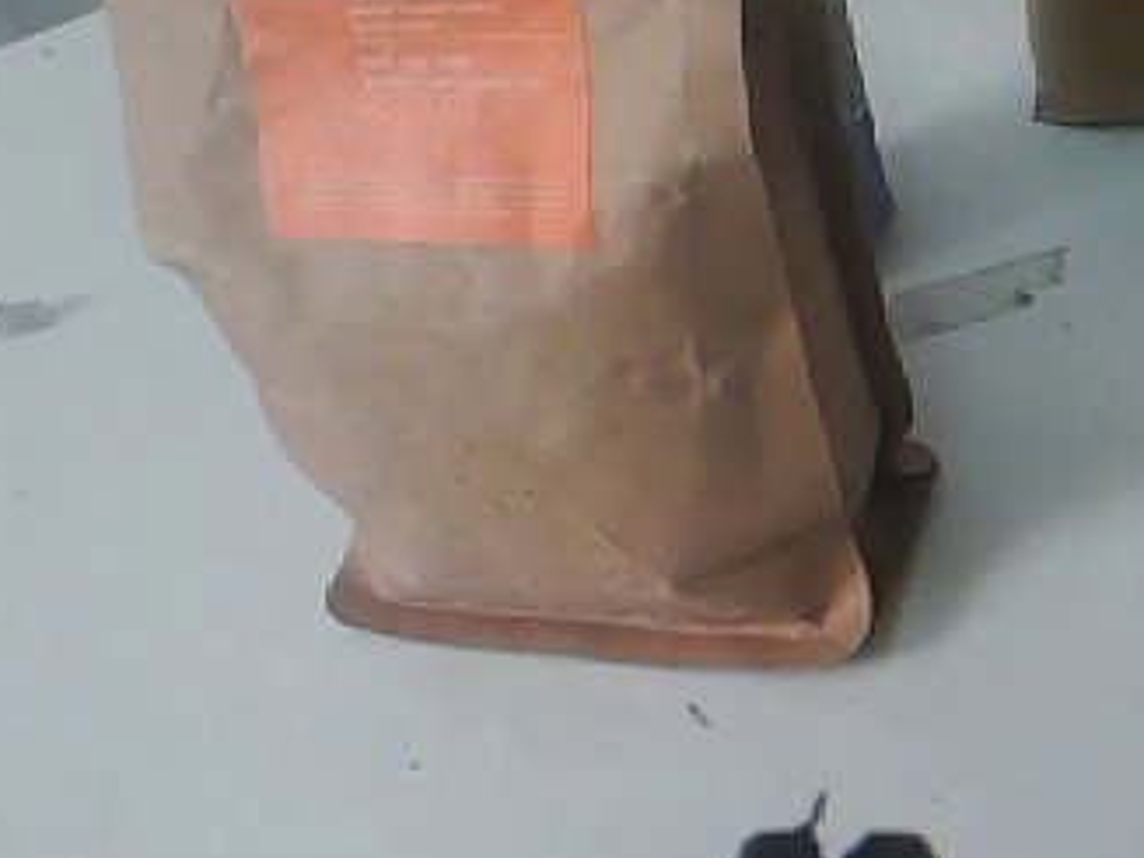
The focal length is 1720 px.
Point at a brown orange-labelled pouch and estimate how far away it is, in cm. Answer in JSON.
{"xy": [488, 152], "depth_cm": 27.6}
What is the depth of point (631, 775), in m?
0.317
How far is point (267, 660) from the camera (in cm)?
36.1
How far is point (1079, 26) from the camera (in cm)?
42.3
